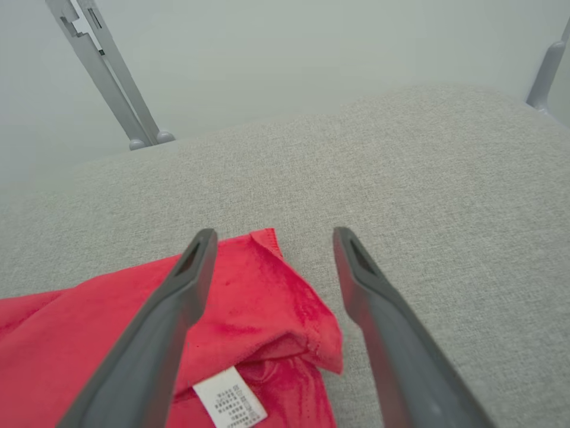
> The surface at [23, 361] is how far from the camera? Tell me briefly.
It's 6.7 inches away.
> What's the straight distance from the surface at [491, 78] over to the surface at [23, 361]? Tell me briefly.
I'd say 37.4 inches.
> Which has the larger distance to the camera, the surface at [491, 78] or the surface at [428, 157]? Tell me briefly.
The surface at [491, 78] is the farther one.
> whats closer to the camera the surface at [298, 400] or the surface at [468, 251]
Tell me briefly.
The surface at [298, 400] is nearer.
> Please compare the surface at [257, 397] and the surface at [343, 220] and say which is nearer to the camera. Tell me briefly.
The surface at [257, 397] sits closer.
